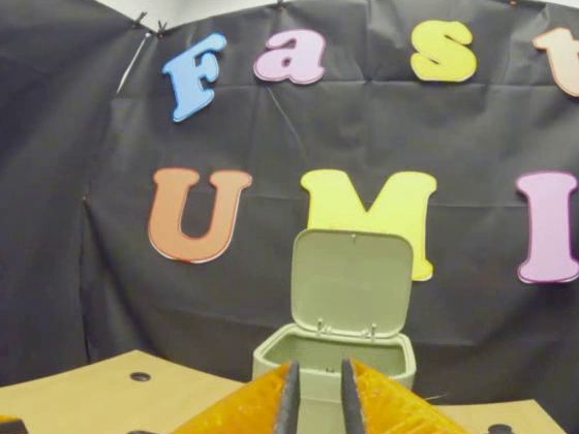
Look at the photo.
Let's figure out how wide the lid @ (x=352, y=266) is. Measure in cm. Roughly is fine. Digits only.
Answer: 19
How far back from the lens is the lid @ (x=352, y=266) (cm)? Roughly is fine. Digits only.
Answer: 52
